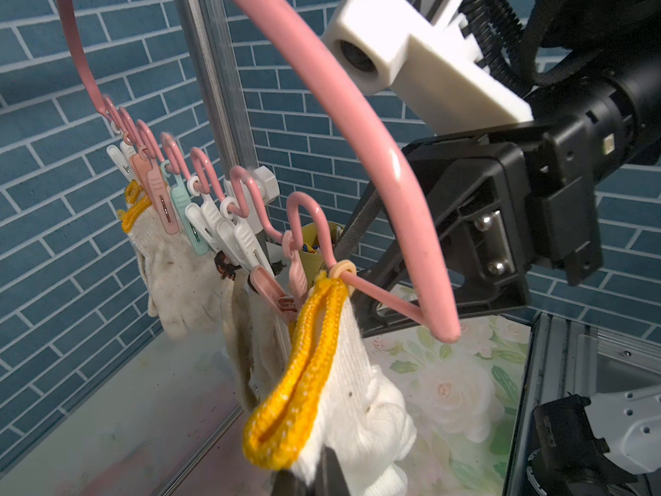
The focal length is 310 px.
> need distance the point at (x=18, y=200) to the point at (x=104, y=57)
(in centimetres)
26.1 centimetres
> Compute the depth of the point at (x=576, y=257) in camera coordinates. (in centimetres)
13.0 centimetres
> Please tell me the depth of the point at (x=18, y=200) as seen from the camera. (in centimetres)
44.3 centimetres
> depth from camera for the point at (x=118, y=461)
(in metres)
0.461 metres
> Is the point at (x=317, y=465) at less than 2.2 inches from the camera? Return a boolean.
False
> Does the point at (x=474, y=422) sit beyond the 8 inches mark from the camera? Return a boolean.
True
